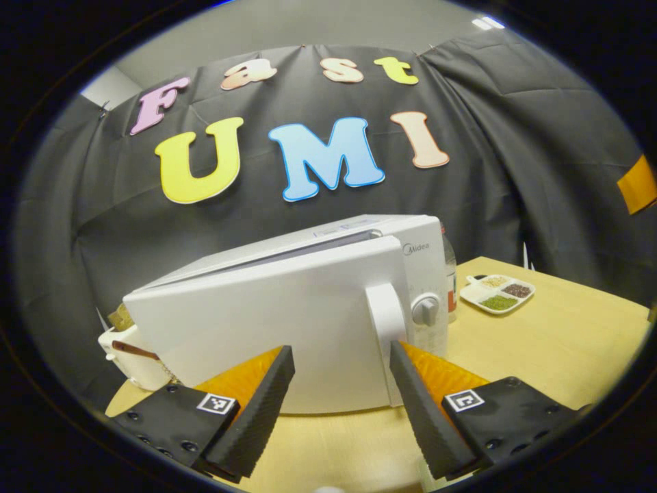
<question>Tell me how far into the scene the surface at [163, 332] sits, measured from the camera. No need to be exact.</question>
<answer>7 in.</answer>
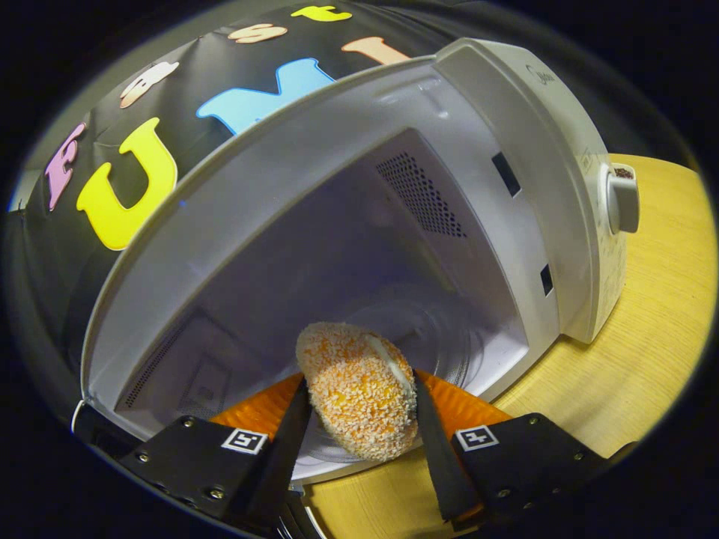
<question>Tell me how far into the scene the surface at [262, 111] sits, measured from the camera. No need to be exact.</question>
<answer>16 in.</answer>
